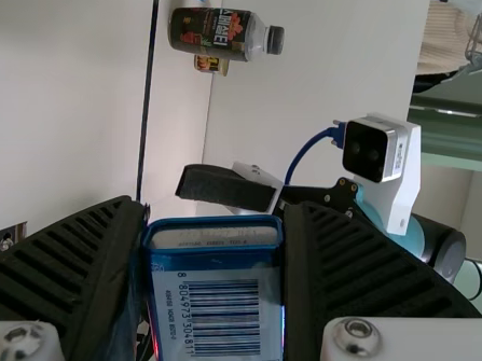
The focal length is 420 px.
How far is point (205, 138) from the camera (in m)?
0.856
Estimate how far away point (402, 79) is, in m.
0.779
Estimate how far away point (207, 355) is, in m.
0.114
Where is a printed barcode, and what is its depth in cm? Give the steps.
Position in the image: (224, 306)
Edges: (192, 319), (259, 316)
Size in the image = √((259 − 192)² + (319 − 316)²) = 67 px
Real size ≈ 1.8 cm
Depth = focal length × real size / size in the image = 420 × 1.8 / 67 = 11.3 cm
